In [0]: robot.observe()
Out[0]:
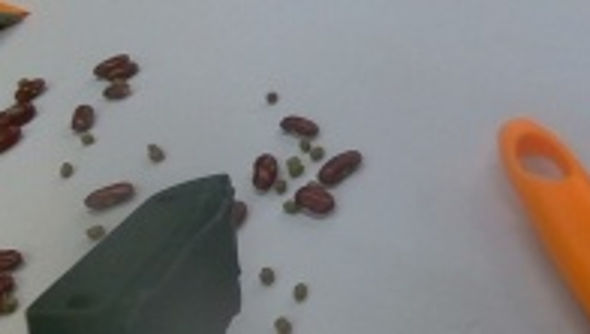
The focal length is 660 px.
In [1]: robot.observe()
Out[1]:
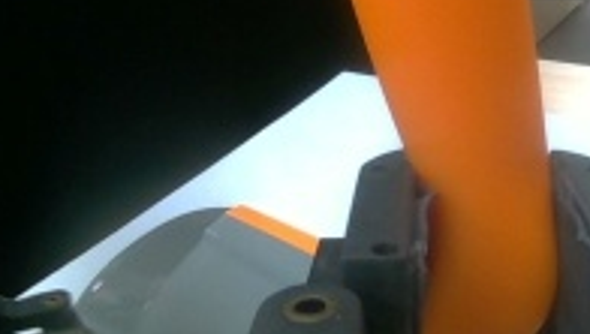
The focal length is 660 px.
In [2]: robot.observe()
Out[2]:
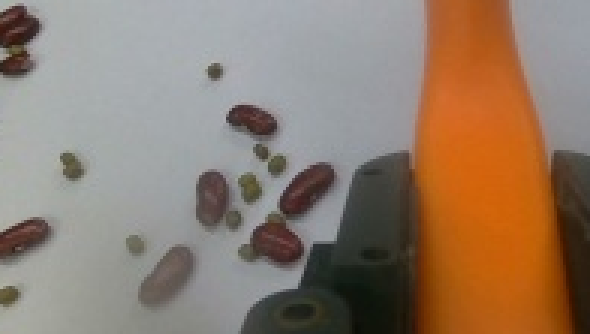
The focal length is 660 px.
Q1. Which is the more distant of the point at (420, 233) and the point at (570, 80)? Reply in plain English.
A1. Looking at the point at (420, 233) and the point at (570, 80), the one further back is the point at (570, 80).

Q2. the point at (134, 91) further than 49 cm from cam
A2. No.

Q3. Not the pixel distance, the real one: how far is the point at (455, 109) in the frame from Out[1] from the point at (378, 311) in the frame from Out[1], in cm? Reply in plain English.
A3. The distance from the point at (455, 109) in the frame from Out[1] to the point at (378, 311) in the frame from Out[1] is 2.8 cm.

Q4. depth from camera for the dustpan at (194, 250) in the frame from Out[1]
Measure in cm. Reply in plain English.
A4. The dustpan at (194, 250) in the frame from Out[1] lies at roughly 46.2 cm from the camera.

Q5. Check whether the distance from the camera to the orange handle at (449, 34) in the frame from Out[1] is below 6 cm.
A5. No.

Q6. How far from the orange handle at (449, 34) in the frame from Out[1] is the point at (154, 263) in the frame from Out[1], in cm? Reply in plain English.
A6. The distance from the point at (154, 263) in the frame from Out[1] to the orange handle at (449, 34) in the frame from Out[1] is 39.2 cm.

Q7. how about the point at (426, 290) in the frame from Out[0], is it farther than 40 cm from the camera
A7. No.

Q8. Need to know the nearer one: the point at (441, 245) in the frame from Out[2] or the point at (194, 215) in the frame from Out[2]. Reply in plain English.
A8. Between the point at (441, 245) in the frame from Out[2] and the point at (194, 215) in the frame from Out[2], the one more in the foreground is the point at (441, 245) in the frame from Out[2].

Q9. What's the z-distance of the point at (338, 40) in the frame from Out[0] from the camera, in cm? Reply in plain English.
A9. The picture puts the point at (338, 40) in the frame from Out[0] at a depth of 29.9 cm.

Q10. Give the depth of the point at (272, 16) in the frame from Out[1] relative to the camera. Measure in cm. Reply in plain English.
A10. From the lens, the point at (272, 16) in the frame from Out[1] is about 107.1 cm away.

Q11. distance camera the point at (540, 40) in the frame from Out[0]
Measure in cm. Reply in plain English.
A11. The point at (540, 40) in the frame from Out[0] is at a depth of 27.0 cm.

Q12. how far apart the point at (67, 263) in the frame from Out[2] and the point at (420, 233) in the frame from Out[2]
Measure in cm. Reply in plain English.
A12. The point at (420, 233) in the frame from Out[2] lies at a distance from the point at (67, 263) in the frame from Out[2] of about 13.2 cm.

